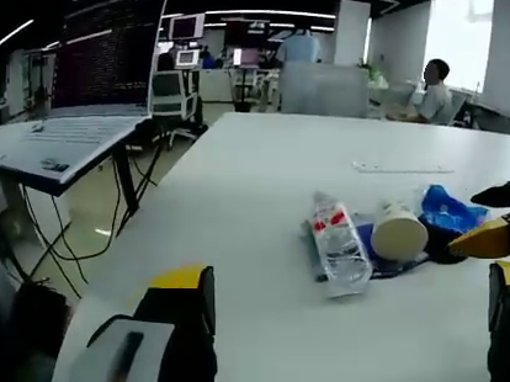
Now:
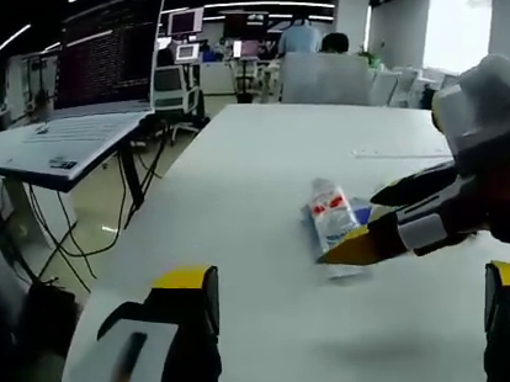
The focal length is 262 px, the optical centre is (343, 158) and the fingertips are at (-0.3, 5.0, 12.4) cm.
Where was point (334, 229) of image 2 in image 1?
[335, 246]
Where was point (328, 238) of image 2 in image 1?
[328, 255]
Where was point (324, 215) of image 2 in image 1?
[325, 231]
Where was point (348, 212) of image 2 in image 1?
[349, 229]
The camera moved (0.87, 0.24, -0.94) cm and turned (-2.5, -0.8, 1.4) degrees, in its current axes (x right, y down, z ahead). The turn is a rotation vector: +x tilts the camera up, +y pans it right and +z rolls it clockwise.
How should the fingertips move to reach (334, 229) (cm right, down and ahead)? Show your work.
In image 1: (335, 246)
Lens distortion: small
Without the rotation = (335, 246) rotated by (2.5, 0.8, -1.4) degrees = (341, 234)
Disparity in x = 341 - 334 = 7 px, too small to triangulate
Depth by eye: about 32.5 cm
Right of the camera: about -1.2 cm
Down from the camera: about 9.0 cm
From the fingertips = (right, down, depth) - fingertips = (-1.2, 9.0, 32.5) - (-0.3, 5.0, 12.4) = (-0.9, 4.0, 20.1) cm
Would the fingertips close on that exact spot? no
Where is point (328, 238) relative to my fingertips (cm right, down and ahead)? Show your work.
In image 1: (328, 255)
Lens distortion: small
Without the rotation = (328, 255) rotated by (2.5, 0.8, -1.4) degrees = (334, 242)
Disparity in x = 334 - 328 = 6 px, too small to triangulate
Depth by eye: about 32.3 cm
Right of the camera: about -2.0 cm
Down from the camera: about 10.1 cm
From the fingertips = (right, down, depth) - fingertips = (-2.0, 10.1, 32.3) - (-0.3, 5.0, 12.4) = (-1.7, 5.1, 19.9) cm
Would the fingertips close on that exact spot? no
